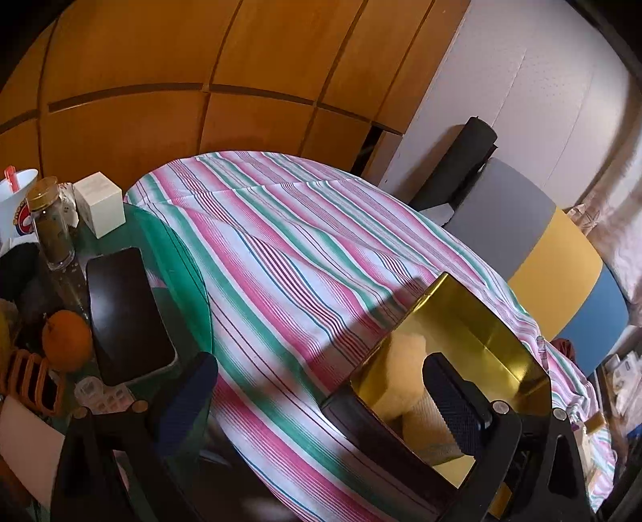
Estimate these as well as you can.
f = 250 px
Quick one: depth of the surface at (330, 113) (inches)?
around 28.3 inches
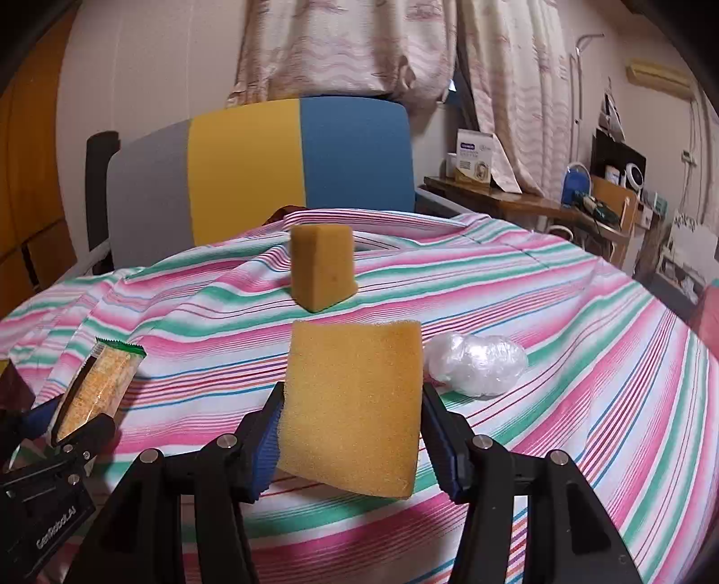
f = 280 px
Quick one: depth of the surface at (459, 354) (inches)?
around 6.6 inches
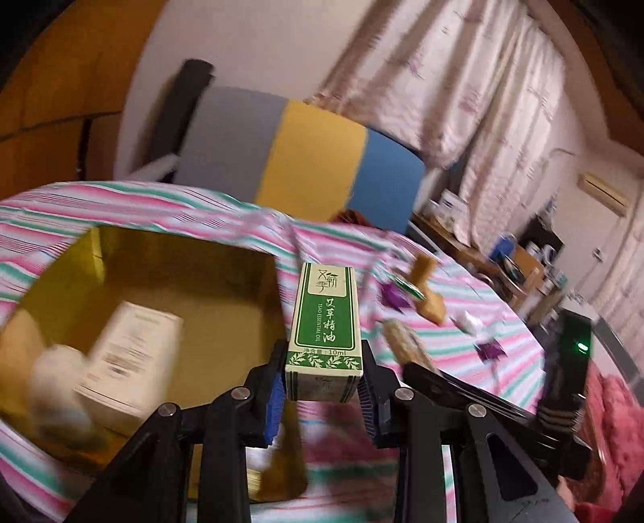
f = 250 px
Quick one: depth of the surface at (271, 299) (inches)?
around 11.1 inches
